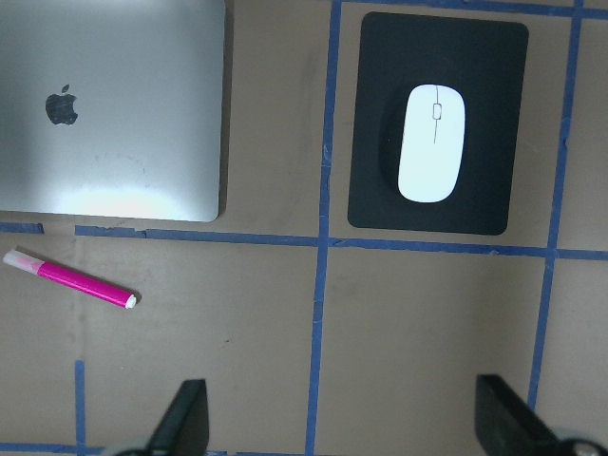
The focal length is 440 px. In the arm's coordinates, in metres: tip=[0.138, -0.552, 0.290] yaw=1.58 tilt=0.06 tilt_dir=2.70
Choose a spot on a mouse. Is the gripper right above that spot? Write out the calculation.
Mouse: pixel (433, 123)
Where the gripper would land: (311, 267)
Gap right in the image ≈ 0.118 m
Gap up in the image ≈ 0.138 m
Image right, in the arm's axes = (cos(yaw), sin(yaw)) = (cos(1.58), sin(1.58)) = (-0.009, 1.000)
Image up, in the arm's axes = (-sin(yaw), cos(yaw)) = (-1.000, -0.009)
Move = gap right * image right + gap up * image up = 0.118 * (-0.009, 1.000) + 0.138 * (-1.000, -0.009) = (-0.139, 0.117) m
New position = tip + move = (0.138, -0.552) + (-0.139, 0.117) = (-0.001, -0.435) m
Length of the move = sqrt((-0.139)^2 + 0.117^2) = 0.182 m
Lined up (within 0.02 m)? 0.182 >= 0.02, so no
